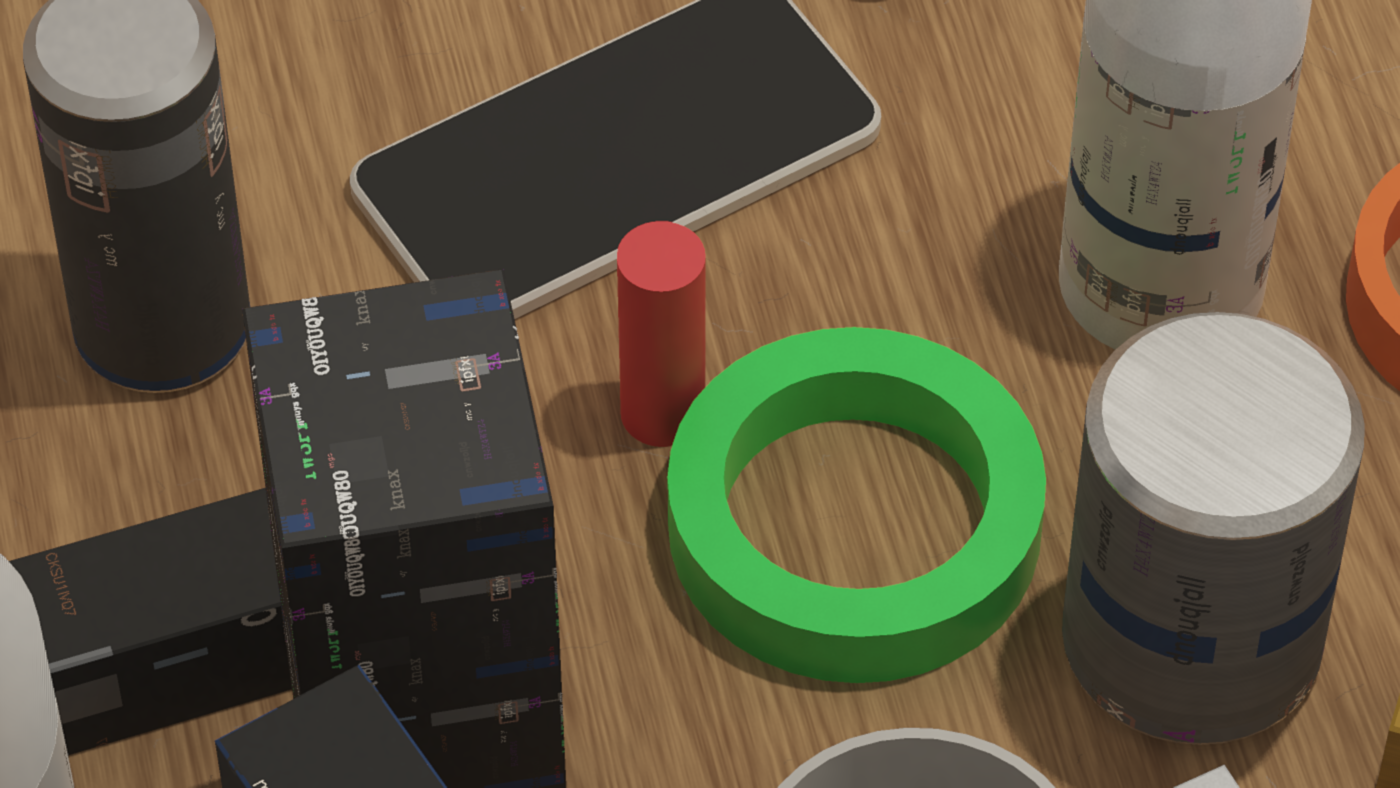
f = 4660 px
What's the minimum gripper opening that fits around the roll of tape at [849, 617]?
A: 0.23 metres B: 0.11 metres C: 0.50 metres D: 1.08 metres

B

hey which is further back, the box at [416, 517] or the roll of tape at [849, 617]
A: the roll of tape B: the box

A

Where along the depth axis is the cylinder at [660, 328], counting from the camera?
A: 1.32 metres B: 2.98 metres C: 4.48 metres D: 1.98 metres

A

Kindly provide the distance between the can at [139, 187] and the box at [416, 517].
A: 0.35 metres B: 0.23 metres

B

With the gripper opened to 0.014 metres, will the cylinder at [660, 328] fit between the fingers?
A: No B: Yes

A

